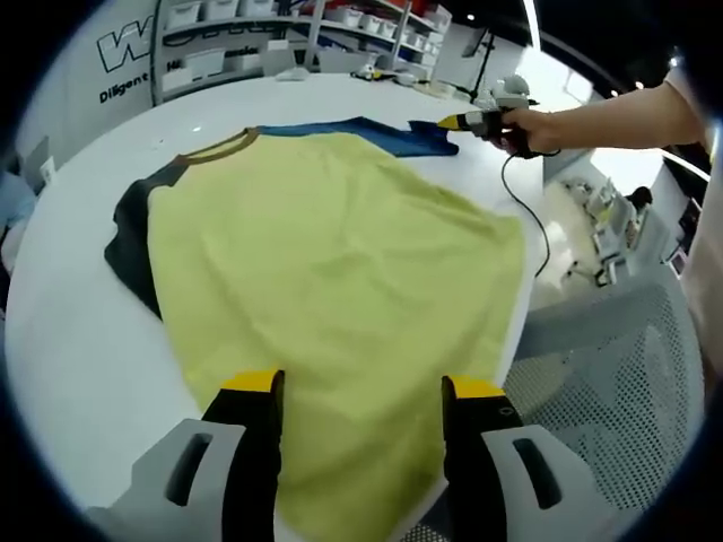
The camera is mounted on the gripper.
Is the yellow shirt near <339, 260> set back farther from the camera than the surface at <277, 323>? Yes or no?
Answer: yes
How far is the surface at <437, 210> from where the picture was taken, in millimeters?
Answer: 251
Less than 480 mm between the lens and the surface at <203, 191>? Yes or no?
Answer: yes
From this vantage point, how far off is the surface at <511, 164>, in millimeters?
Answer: 485
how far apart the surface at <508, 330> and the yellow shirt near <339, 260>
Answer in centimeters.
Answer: 15.8
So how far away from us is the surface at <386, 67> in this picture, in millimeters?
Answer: 2489
